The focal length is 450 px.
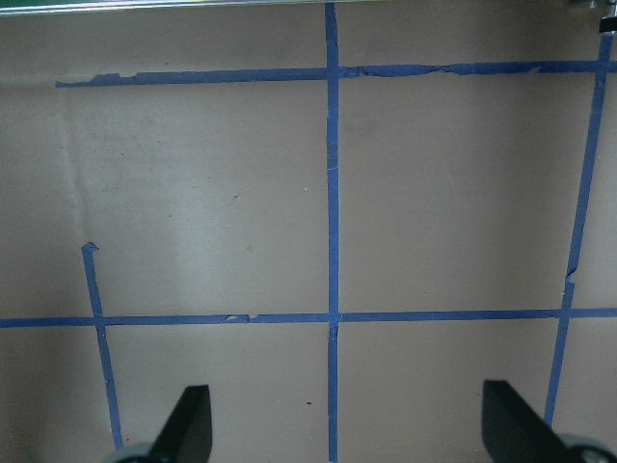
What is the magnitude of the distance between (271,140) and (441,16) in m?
0.183

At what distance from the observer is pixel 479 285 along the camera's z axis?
1.491 ft

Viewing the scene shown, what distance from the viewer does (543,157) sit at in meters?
0.417

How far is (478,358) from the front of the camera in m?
0.479

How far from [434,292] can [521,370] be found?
136mm

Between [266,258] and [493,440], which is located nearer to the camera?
[493,440]

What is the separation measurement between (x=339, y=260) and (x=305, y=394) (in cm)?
16.1

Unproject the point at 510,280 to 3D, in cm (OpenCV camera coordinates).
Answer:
(20.1, 5.0, 45.3)

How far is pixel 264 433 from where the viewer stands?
20.04 inches

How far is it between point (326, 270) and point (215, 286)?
0.115 meters

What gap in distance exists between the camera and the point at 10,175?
1.404 ft

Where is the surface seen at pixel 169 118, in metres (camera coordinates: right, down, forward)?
(-0.132, -0.104, 0.411)

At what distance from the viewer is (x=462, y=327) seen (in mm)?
468

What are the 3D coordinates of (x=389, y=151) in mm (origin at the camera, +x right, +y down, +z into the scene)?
(72, -74, 418)

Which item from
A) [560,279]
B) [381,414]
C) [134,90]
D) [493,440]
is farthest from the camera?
[381,414]

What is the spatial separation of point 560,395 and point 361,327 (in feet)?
0.782

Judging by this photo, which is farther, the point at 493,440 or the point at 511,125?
the point at 511,125

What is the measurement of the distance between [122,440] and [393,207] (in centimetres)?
40.7

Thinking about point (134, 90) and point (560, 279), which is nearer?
point (134, 90)

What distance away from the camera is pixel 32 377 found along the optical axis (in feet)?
1.614

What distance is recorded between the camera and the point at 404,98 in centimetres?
40.4

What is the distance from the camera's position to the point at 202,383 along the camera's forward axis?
19.34 inches

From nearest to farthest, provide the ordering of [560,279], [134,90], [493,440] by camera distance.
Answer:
1. [493,440]
2. [134,90]
3. [560,279]
